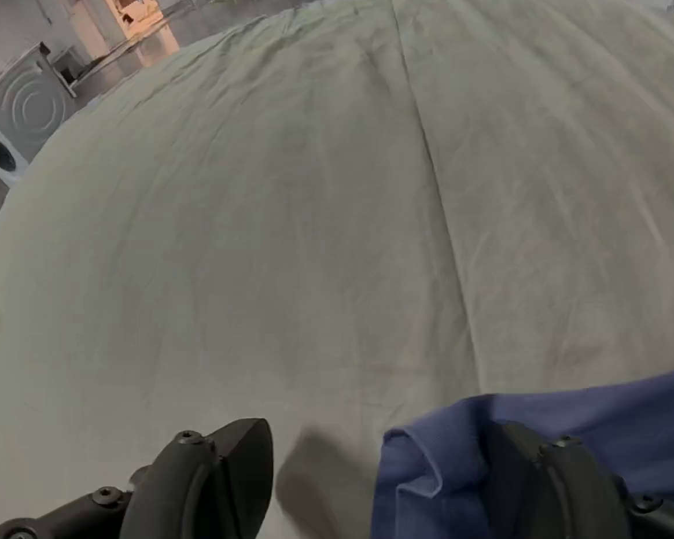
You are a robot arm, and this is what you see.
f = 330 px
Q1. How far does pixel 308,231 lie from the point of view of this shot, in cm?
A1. 16.9 cm from the camera.

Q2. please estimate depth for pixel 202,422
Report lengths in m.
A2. Somewhere near 0.131 m.

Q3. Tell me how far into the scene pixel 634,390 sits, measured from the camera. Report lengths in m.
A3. 0.085 m, roughly.

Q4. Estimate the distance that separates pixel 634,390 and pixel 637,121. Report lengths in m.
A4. It's about 0.197 m.

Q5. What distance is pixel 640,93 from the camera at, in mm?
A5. Looks like 166 mm.

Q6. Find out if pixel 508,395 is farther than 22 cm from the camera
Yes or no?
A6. no

